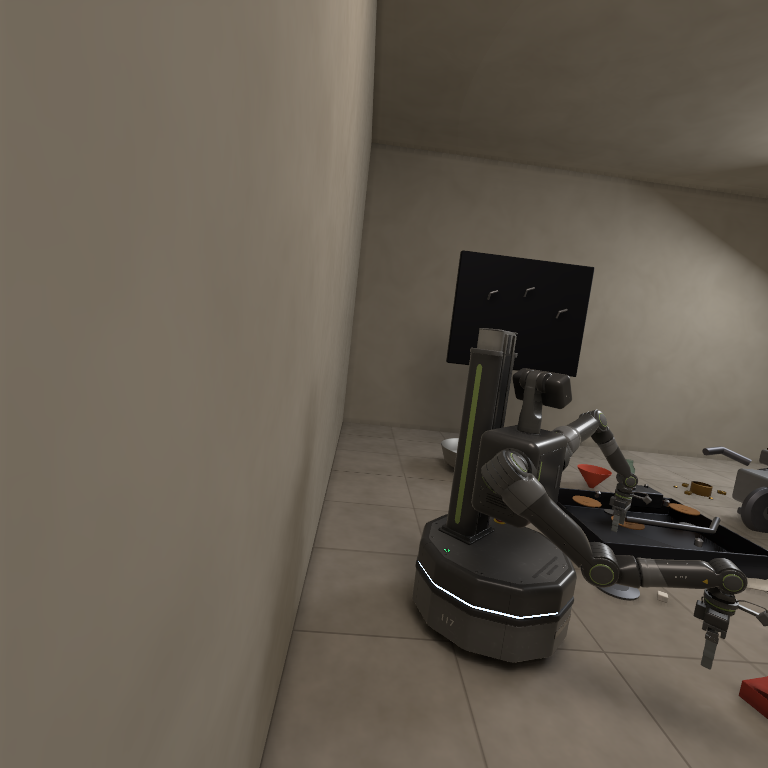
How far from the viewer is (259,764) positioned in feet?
2.889

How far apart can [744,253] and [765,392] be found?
148.1 cm

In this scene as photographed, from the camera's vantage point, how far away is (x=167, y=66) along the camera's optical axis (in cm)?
22.9

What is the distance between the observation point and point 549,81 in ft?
9.048

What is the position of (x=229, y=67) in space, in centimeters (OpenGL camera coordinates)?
(-11.7, 23.9, -31.6)

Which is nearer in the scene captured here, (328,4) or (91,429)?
(91,429)

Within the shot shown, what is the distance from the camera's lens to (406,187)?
4.006m

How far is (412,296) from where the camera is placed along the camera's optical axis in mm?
4137

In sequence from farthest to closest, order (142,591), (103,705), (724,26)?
(724,26) > (142,591) > (103,705)

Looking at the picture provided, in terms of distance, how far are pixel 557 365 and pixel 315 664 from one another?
2492 mm

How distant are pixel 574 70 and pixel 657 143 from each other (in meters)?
1.263

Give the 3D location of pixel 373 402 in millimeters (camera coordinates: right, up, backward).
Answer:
(-107, -188, -4252)

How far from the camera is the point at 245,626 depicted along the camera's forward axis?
590 millimetres

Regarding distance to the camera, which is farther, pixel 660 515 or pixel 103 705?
pixel 660 515

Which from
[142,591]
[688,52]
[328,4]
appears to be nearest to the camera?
[142,591]

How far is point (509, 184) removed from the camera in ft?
13.277

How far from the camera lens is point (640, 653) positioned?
4.468 ft

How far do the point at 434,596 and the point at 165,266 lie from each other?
4.331ft

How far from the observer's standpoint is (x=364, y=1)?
146.6 cm

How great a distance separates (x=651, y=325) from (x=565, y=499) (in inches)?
106.28

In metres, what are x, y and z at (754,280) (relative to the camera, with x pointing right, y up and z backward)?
(3.796, 1.060, -4.278)

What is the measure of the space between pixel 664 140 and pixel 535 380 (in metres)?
3.287

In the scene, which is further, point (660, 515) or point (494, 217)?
point (494, 217)
